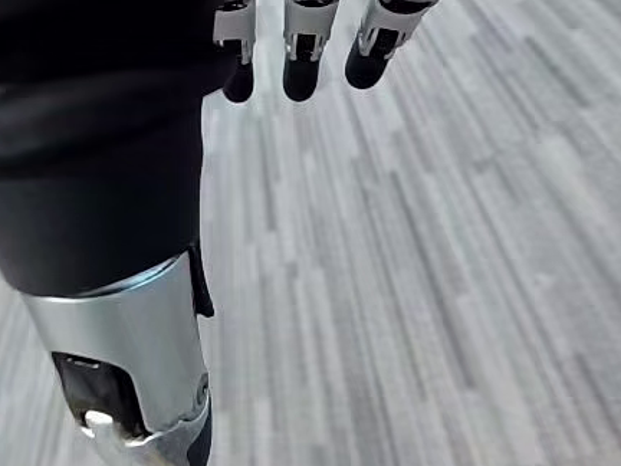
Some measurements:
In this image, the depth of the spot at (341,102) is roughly 102.9 cm.
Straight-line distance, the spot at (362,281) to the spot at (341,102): 46.4 cm.
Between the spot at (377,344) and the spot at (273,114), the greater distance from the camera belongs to the spot at (273,114).
